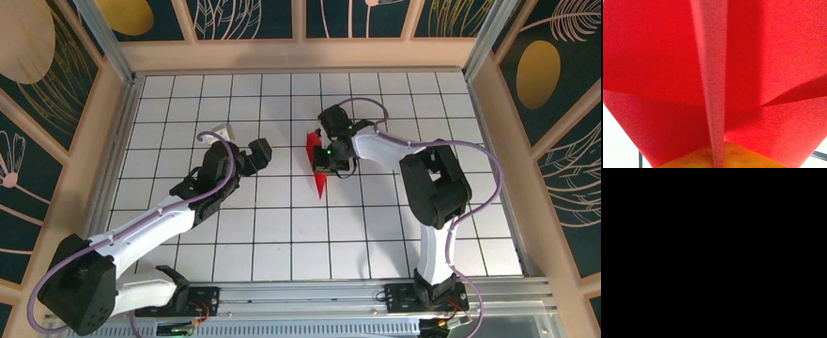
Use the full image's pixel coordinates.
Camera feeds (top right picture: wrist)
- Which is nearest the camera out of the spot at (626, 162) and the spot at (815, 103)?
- The spot at (815, 103).
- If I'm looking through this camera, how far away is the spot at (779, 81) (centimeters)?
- 8.0 centimeters.
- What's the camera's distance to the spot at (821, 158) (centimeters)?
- 10.3 centimeters.
